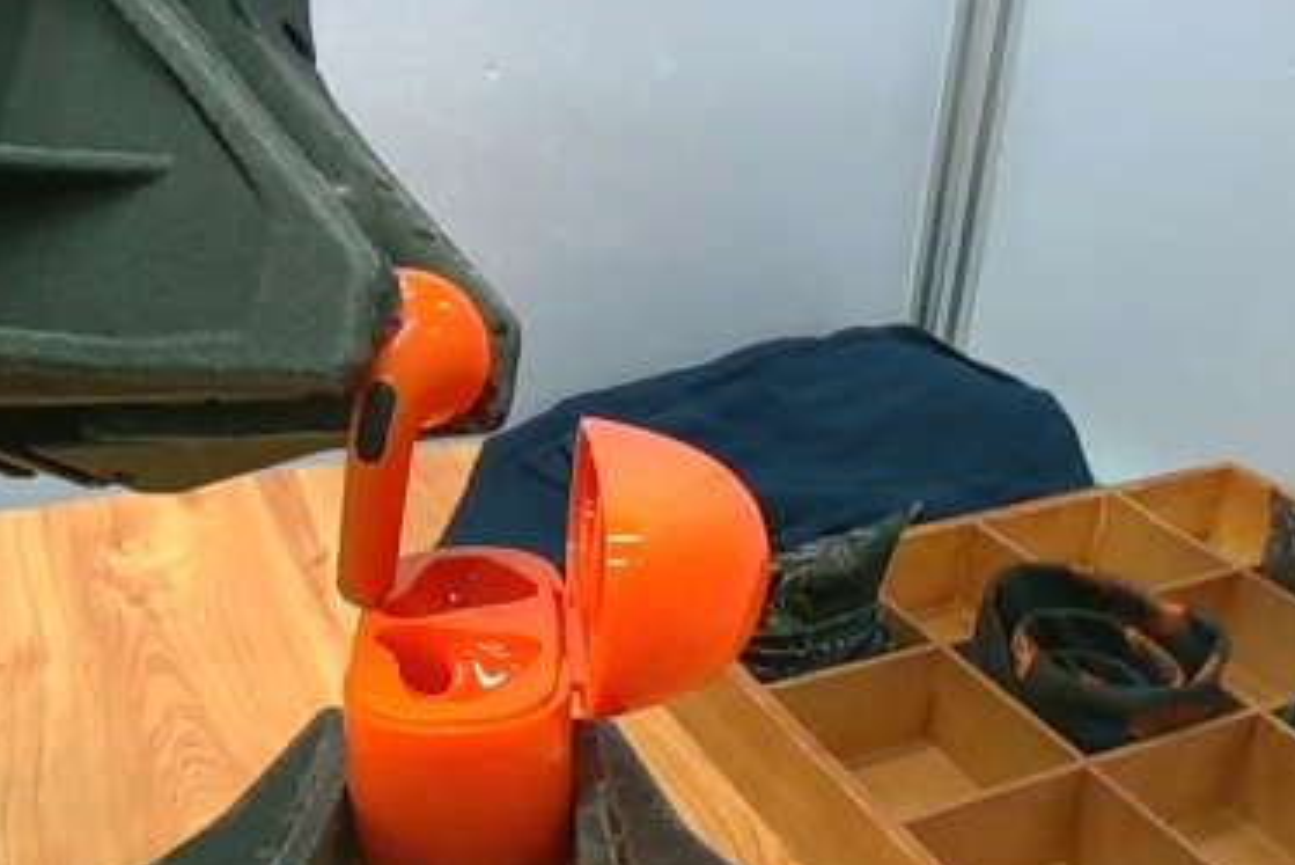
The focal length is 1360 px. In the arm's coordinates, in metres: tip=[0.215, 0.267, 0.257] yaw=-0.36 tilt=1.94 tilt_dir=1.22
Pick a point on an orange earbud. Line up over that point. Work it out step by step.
Orange earbud: at (425, 373)
Where the gripper would land: (469, 748)
Error right in the image ≈ -0.005 m
Error up in the image ≈ -0.002 m
Image right, in the arm's axes = (cos(yaw), sin(yaw)) = (cos(-0.36), sin(-0.36)) = (0.936, -0.352)
Image up, in the arm's axes = (-sin(yaw), cos(yaw)) = (0.352, 0.936)
Move = error right × image right + error up × image up = -0.005 × (0.936, -0.352) + (-0.002) × (0.352, 0.936) = (-0.005, 0.000) m
New position = tip + move = (0.215, 0.267) + (-0.005, 0.000) = (0.210, 0.267) m
Distance to move = √((-0.005)² + 0.000²) = 0.005 m
Lined up before moving (within 0.02 m)? 0.005 < 0.02, so yes
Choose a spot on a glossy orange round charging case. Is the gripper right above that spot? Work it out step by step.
Glossy orange round charging case: at (487, 651)
Where the gripper would land: (469, 748)
Error right in the image ≈ 0.002 m
Error up in the image ≈ -0.016 m, after correcting for the viewing angle (in raw pixels, the point is above the landing spot)
Image right, in the arm's axes = (cos(yaw), sin(yaw)) = (cos(-0.36), sin(-0.36)) = (0.936, -0.352)
Image up, in the arm's axes = (-sin(yaw), cos(yaw)) = (0.352, 0.936)
Move = error right × image right + error up × image up = 0.002 × (0.936, -0.352) + (-0.016) × (0.352, 0.936) = (-0.004, -0.016) m
New position = tip + move = (0.215, 0.267) + (-0.004, -0.016) = (0.211, 0.251) m
Distance to move = √((-0.004)² + (-0.016)²) = 0.016 m
Lined up (within 0.02 m)? 0.016 < 0.02, so yes
